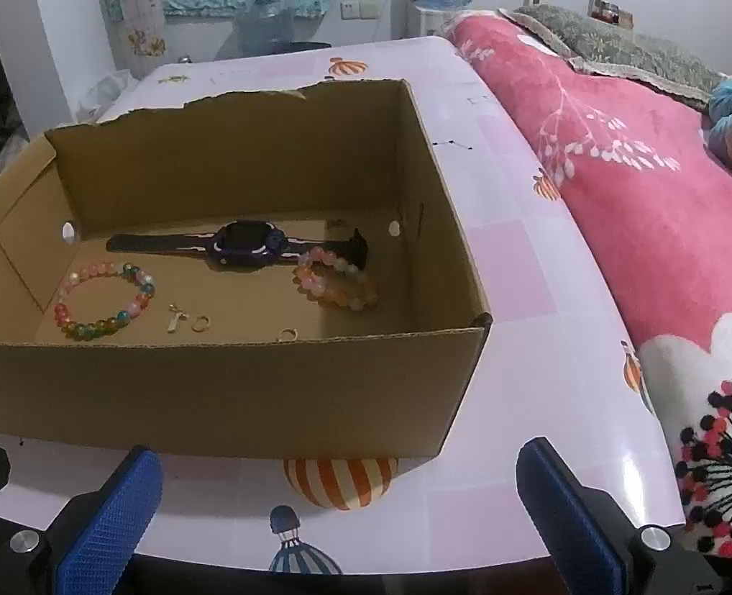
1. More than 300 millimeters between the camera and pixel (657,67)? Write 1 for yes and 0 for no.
1
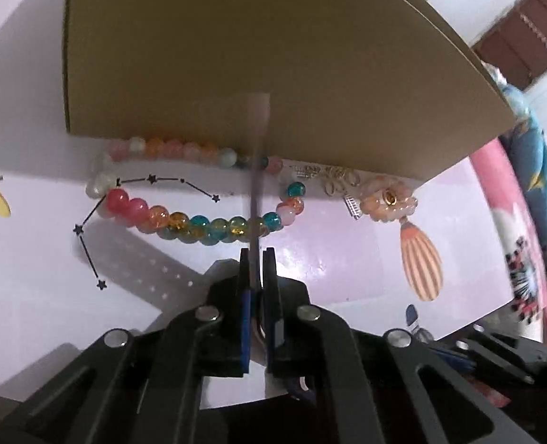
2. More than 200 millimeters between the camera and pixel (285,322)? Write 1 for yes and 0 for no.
0
